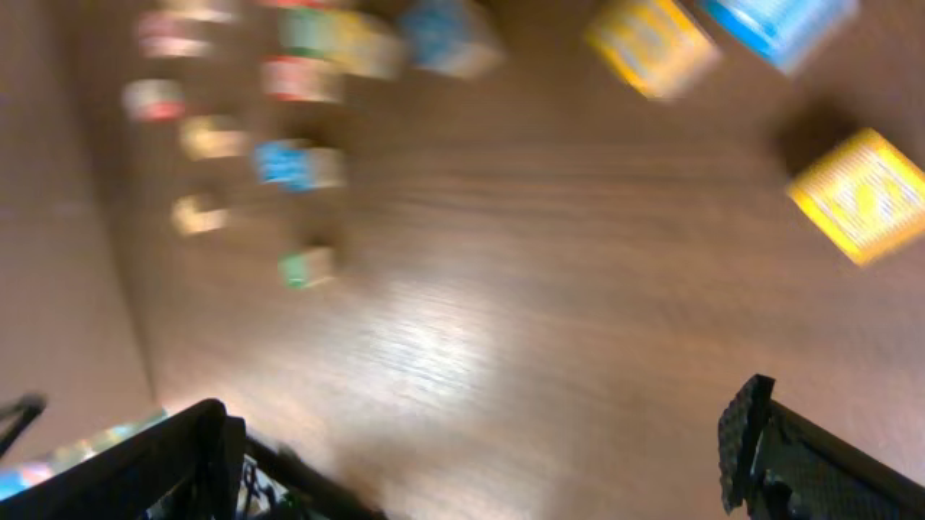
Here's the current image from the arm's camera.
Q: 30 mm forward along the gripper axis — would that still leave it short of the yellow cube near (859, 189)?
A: yes
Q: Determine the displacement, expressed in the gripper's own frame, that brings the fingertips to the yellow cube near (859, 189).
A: right by 136 mm, then up by 27 mm, then forward by 83 mm
